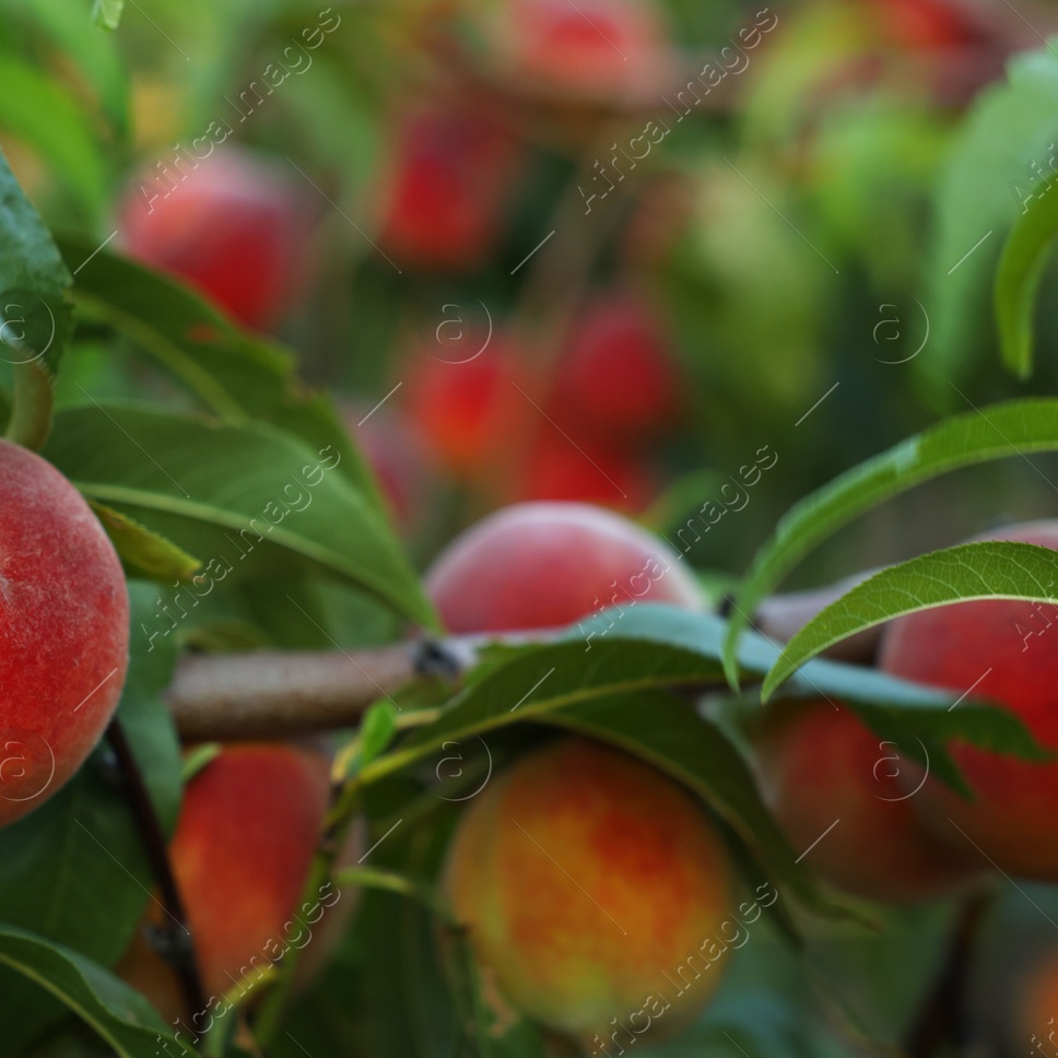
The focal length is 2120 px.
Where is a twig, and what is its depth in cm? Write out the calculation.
Pixel: (384, 677)
Edge pixels: (168, 703), (871, 635)
Apparent size = √((871 − 168)² + (703 − 635)²) = 706 px
Physical size ≈ 13.8 cm
Depth = focal length × physical size / apparent size = 2120 × 13.8 / 706 = 41.4 cm
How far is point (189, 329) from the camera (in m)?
0.460
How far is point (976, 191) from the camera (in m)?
0.414
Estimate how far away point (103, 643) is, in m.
0.339
